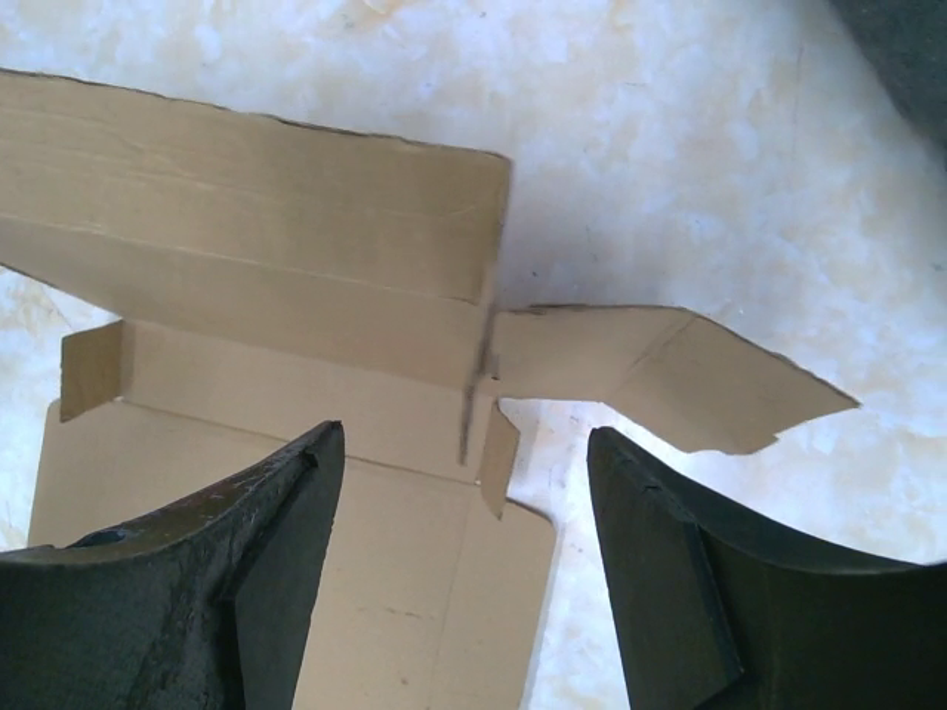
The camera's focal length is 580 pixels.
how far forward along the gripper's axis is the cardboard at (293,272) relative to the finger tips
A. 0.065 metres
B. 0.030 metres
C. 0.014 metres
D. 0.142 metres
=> A. 0.065 metres
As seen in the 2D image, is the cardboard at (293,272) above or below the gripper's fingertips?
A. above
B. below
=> A. above
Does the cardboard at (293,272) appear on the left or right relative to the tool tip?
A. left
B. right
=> A. left
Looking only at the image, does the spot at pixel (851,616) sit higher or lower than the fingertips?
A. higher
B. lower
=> B. lower
